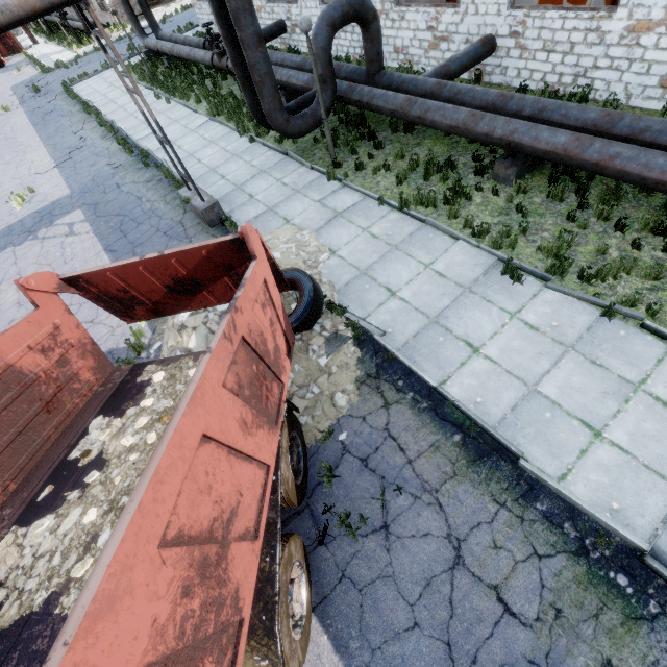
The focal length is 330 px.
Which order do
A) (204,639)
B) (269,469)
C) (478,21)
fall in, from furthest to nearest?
1. (478,21)
2. (269,469)
3. (204,639)

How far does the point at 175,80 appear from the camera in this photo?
18.3m

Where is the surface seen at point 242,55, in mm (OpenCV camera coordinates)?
(-2375, -7235, 8688)

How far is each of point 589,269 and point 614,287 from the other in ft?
1.91

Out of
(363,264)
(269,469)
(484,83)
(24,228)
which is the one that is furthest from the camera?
(24,228)

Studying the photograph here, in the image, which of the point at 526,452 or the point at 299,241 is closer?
the point at 526,452

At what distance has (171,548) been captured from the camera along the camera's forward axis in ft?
5.61

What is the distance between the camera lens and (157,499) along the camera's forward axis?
1.68 meters

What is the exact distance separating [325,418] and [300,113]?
29.6 ft

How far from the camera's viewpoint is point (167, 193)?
11523 millimetres

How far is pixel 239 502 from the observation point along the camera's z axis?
2549 millimetres

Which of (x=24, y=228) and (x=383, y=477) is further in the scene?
(x=24, y=228)

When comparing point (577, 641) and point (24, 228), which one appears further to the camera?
point (24, 228)

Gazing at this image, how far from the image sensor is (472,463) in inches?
190

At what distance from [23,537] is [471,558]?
483 cm

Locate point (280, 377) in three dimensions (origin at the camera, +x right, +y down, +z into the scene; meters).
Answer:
(-0.64, 0.54, 4.03)

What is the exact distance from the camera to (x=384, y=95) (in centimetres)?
939

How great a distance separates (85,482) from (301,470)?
259cm

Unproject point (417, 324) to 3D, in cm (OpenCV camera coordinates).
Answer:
(160, -17, 636)

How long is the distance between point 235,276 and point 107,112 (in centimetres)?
2067

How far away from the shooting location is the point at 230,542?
7.65 feet

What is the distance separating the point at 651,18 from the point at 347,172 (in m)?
7.62

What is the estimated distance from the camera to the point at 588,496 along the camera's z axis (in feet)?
14.2
